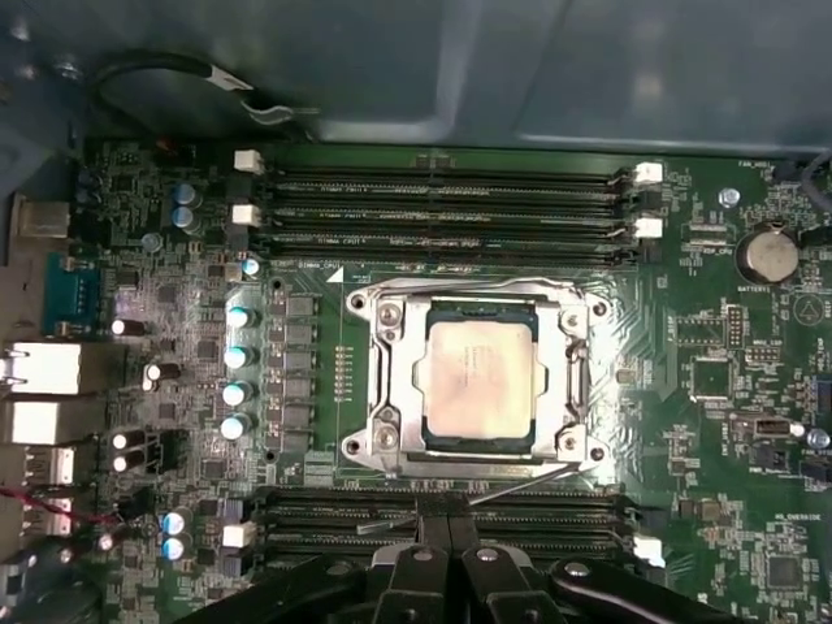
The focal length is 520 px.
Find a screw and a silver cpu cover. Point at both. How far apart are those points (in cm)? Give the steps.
Screw: at (729, 198), depth ≈ 20.3 cm
Silver cpu cover: at (475, 384), depth ≈ 19.2 cm
Gap in the image plane ≈ 12.5 cm
Depth gap = 20.3 − 19.2 = 1.1 cm
Straight-line distance = √(gap in the image plane² + depth gap²) = √(12.5² + 1.1²) = 12.5 cm
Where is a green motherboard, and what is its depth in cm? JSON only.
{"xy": [709, 384], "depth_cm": 20.1}
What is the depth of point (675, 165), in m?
0.20
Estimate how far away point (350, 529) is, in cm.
19.4
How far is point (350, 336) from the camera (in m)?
0.20
